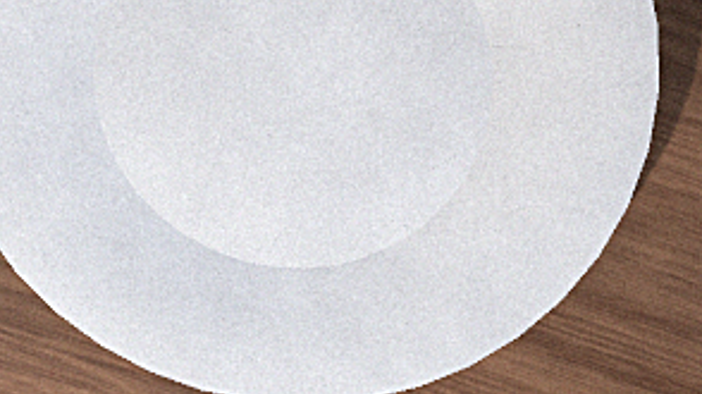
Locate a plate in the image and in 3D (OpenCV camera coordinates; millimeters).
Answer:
(294, 60), at (-19, -45, 323)

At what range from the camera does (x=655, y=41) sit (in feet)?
0.998

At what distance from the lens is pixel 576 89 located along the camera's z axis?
0.316 metres

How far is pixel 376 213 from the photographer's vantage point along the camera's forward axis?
345mm

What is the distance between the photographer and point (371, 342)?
1.171ft

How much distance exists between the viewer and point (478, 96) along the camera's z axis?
327 mm

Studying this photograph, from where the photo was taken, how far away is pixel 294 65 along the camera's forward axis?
324 millimetres

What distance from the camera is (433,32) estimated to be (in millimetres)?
318
